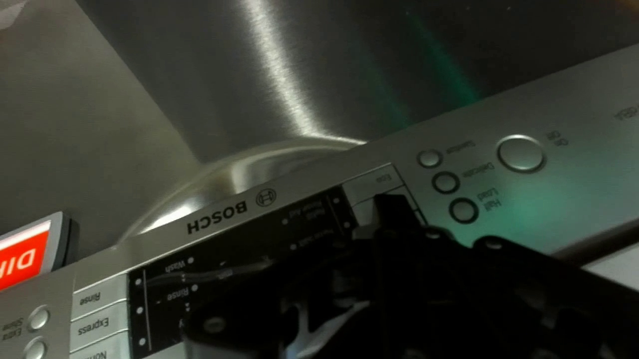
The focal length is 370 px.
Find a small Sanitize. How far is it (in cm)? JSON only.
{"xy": [430, 158], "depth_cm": 19.1}
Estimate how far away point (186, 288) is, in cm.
17.8
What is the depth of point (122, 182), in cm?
26.3
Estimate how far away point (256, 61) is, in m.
0.33
